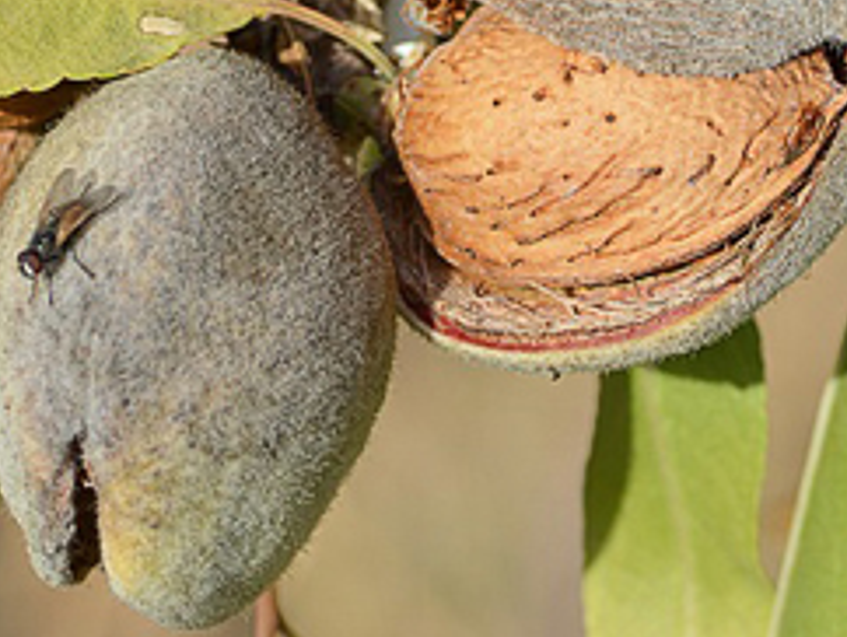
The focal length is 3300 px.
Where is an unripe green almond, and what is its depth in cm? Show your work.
Pixel: (183, 337)
Edge pixels: (155, 617), (211, 50)
Span in pixels = sqrt((211 - 155)^2 + (617 - 50)^2) = 570 px
True span: about 3.6 cm
Distance = focal length * true span / span in pixels = 3300 * 3.6 / 570 = 20.8 cm
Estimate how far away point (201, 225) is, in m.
0.205
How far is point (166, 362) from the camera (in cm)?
20.3
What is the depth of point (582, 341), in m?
0.220
